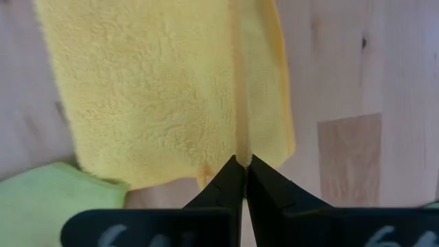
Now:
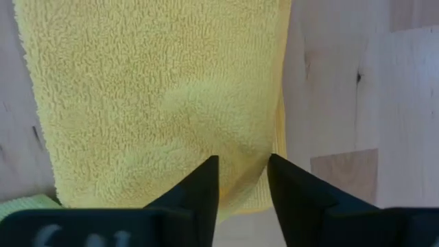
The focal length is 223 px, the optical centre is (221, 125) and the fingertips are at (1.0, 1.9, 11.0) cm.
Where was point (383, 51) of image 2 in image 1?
[389, 15]
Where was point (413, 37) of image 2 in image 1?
out of view
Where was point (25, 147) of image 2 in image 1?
[49, 120]
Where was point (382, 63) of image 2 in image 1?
[387, 28]
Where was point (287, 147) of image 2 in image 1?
[292, 113]
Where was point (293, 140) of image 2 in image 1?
[299, 105]
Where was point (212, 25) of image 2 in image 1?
out of view
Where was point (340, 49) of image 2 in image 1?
[346, 15]
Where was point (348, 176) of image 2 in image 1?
[353, 139]
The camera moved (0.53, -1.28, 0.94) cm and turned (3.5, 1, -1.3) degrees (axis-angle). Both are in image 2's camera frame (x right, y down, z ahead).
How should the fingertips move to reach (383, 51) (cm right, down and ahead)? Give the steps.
Match in image 1: (389, 15)
Lens distortion: small
Without the rotation = (389, 15) rotated by (-3.5, -1, 1.3) degrees = (381, 36)
Disparity in y = 36 − 51 = -15 px
Pixels from centre = 36 − 125 = -89 px
Depth = (focal length × move down − pixels from centre × move ahead) / disparity = (223 × (-1.28) − (-89) × 0.94) / (-15) = (-285.44 − (-83.66)) / (-15) = -201.78 / (-15) = 13.5 cm
Right of the camera ≈ 10.0 cm
Down from the camera ≈ -4.6 cm
From the fingertips = (right, down, depth) − fingertips = (10.0, -4.6, 13.5) − (1.0, 1.9, 11.0) = (9.0, -6.5, 2.5) cm
Would the fingertips close on that exact spot? no
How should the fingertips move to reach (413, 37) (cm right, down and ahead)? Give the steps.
Match in image 1: out of view, so can't triangulate
Depth by eye ≈ 13.4 cm
Right of the camera ≈ 11.7 cm
Down from the camera ≈ -5.4 cm
From the fingertips = (right, down, depth) − fingertips = (11.7, -5.4, 13.4) − (1.0, 1.9, 11.0) = (10.7, -7.3, 2.4) cm
Would the fingertips close on that exact spot? no
